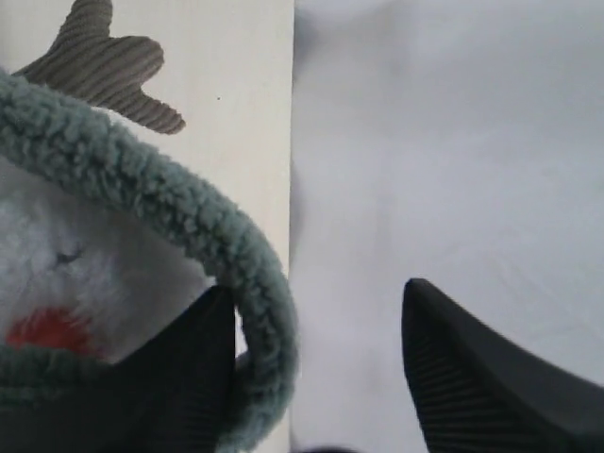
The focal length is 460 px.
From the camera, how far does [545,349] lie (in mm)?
436

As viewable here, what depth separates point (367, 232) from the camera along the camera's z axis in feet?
1.66

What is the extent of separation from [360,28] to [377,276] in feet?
0.84

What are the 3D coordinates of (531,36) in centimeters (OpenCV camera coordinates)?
(18.5, -13.8, 37.7)

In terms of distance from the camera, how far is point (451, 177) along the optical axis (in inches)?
17.34

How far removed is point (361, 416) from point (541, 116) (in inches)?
15.82

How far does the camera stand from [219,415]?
0.340ft

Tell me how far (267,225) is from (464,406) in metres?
0.45

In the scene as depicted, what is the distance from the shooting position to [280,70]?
487 millimetres

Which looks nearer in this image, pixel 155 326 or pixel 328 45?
pixel 155 326

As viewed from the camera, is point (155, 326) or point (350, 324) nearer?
point (155, 326)

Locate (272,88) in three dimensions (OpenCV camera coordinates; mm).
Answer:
(-30, -123, 480)

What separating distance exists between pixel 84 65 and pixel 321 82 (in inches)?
12.98

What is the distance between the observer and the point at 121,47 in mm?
193

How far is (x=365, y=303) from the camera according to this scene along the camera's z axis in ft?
1.74

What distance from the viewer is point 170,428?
0.07 m

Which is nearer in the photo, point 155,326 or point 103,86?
point 155,326
